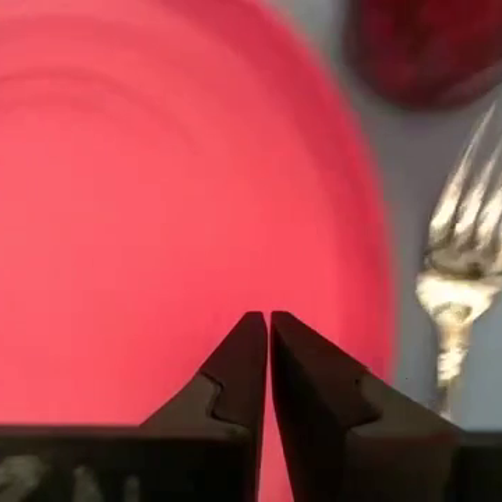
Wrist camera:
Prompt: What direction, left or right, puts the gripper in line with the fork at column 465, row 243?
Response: Right

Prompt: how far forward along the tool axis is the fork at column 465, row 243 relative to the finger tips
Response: 4.4cm

